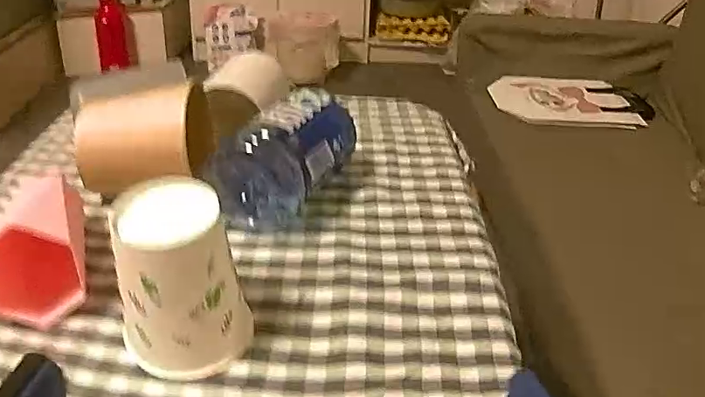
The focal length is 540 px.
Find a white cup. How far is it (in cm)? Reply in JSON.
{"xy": [190, 323], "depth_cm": 24.8}
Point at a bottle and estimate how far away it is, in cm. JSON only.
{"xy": [267, 169], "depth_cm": 34.3}
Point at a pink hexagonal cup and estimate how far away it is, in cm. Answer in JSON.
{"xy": [29, 268], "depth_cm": 27.8}
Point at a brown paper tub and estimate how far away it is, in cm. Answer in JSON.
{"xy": [146, 134], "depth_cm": 35.5}
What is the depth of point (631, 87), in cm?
108.3
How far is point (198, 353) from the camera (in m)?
0.258
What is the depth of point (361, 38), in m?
2.044
